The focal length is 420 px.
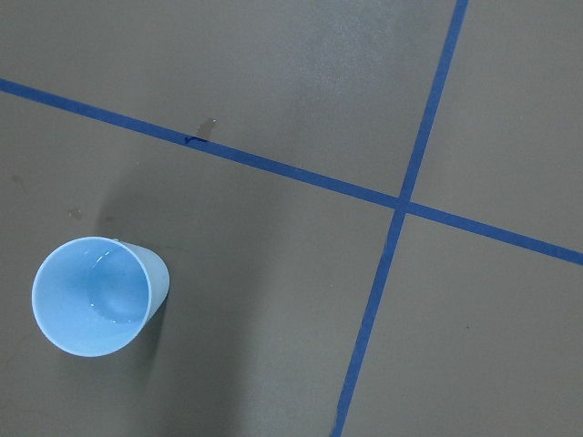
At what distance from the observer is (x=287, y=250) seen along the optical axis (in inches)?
13.89

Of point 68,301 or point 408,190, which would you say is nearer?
point 68,301

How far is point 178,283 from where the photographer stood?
1.149 feet

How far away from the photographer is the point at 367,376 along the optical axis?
0.352 meters

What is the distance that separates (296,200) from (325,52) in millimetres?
129

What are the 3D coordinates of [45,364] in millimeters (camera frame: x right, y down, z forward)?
(-206, 123, 349)

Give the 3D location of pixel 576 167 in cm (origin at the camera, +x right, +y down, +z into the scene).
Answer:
(24.3, -4.3, 35.8)

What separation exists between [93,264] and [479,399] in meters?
0.335

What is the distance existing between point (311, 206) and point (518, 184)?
0.583ft

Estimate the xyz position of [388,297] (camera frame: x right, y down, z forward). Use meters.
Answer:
(0.082, 0.068, 0.354)

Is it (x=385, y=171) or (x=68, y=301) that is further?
(x=385, y=171)

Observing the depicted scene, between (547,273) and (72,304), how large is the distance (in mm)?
381

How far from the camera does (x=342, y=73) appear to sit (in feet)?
1.170

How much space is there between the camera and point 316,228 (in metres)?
0.353

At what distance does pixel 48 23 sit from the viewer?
1.162 feet

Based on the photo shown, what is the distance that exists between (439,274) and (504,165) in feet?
0.355

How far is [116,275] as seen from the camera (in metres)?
0.339

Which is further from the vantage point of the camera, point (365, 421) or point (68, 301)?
point (365, 421)

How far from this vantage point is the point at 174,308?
35.1 cm

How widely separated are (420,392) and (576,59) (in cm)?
31.5

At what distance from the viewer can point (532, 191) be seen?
35.7 cm
